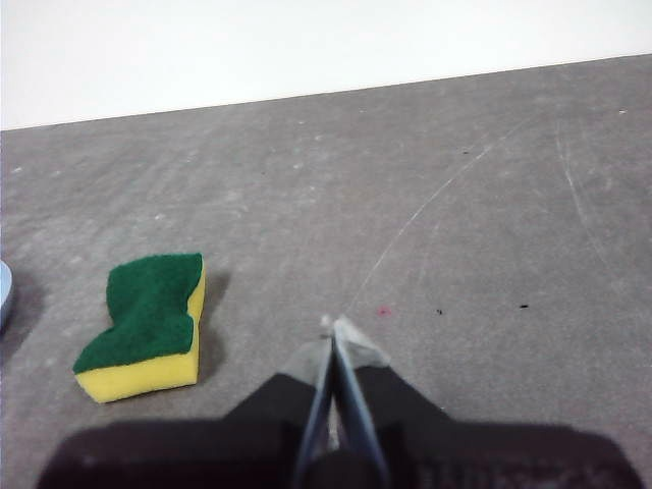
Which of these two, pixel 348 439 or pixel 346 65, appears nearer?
pixel 348 439

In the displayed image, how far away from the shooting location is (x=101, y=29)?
714 millimetres

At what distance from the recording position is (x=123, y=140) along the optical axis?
689mm

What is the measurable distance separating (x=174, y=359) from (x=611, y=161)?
0.418m

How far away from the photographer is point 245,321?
32.0 centimetres

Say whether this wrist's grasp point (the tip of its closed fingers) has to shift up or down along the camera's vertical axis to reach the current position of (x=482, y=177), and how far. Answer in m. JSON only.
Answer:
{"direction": "up", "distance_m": 0.089}

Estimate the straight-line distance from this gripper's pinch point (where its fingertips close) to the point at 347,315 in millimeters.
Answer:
180

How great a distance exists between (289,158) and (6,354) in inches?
13.31

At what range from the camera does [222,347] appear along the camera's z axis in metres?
0.301

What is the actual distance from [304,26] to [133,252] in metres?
0.455

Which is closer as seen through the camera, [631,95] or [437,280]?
[437,280]

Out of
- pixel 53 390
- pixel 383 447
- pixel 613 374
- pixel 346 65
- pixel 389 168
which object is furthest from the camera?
pixel 346 65

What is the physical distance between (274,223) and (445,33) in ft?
1.485

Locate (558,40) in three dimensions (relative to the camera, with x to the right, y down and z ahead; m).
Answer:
(0.333, -0.301, 0.685)

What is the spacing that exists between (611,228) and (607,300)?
85mm

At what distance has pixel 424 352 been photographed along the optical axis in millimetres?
276

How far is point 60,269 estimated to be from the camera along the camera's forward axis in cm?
40.8

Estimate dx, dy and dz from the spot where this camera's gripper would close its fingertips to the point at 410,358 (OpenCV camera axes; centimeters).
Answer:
(4.5, 4.3, 14.1)

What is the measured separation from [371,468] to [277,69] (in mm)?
732

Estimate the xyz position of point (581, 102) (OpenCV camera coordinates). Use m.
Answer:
(0.305, -0.174, 0.570)

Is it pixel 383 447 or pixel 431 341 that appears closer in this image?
pixel 383 447

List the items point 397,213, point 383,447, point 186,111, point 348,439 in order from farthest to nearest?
point 186,111 > point 397,213 > point 348,439 > point 383,447

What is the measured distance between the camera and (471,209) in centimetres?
40.0

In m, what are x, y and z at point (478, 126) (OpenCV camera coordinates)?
(0.172, -0.139, 0.549)

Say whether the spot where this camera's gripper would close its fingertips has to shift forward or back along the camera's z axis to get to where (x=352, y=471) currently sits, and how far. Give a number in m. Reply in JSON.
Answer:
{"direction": "back", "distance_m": 0.040}

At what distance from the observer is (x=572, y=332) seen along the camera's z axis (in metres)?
0.274

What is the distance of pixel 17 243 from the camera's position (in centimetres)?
45.9
